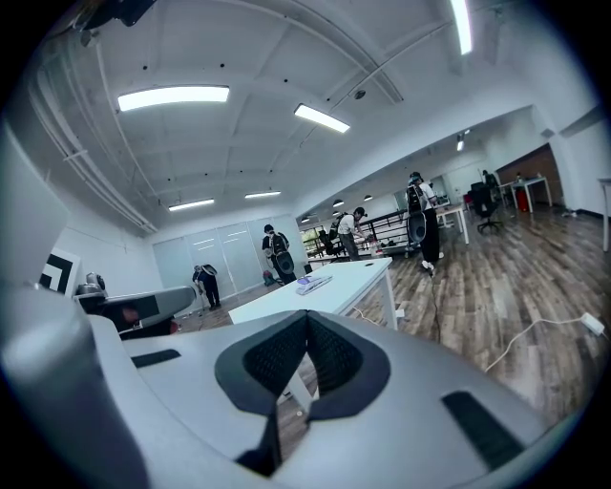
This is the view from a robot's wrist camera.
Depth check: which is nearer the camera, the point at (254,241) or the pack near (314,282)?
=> The pack near (314,282).
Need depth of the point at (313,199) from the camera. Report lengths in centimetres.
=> 477.3 centimetres.
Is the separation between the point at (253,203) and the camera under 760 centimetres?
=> Yes.
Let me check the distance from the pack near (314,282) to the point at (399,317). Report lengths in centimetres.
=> 106.4 centimetres.
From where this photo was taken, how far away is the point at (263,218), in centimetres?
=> 514.8 centimetres.
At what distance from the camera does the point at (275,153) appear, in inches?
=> 140.1 inches.
